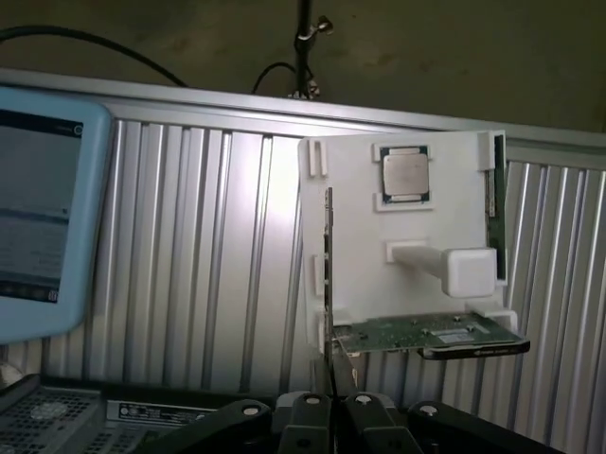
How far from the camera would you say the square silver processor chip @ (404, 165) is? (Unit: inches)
13.7 in
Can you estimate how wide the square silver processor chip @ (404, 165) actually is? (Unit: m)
0.042 m
